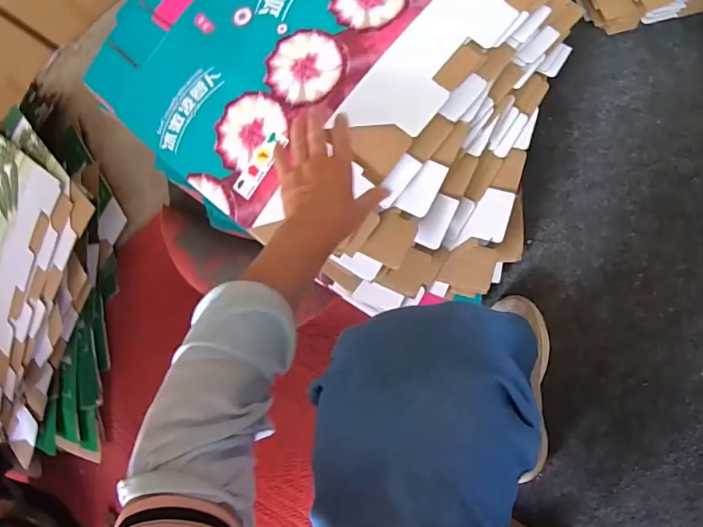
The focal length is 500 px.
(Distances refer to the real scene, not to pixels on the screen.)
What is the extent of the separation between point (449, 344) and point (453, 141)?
38.2cm

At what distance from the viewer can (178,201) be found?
2.953 feet

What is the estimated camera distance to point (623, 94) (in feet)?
2.101

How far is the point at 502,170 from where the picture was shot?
0.606m

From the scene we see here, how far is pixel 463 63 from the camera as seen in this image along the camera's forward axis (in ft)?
1.726

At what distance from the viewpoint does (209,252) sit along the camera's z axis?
75.4 centimetres

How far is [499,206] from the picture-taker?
60.3cm

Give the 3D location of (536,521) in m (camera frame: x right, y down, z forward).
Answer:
(0.237, 0.364, 0.583)

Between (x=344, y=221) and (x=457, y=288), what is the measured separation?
0.221m

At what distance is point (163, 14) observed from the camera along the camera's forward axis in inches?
21.90

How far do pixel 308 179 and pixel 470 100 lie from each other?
23.0 cm

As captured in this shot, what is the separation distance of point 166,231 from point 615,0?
80.0cm

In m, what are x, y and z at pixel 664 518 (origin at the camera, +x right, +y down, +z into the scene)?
(0.409, 0.367, 0.517)

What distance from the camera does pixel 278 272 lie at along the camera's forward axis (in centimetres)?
40.8

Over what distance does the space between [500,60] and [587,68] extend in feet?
0.736

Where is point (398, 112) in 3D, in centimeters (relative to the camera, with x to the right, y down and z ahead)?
(4.7, -16.5, 52.3)

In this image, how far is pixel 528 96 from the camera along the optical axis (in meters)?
0.593

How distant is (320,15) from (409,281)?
0.342m
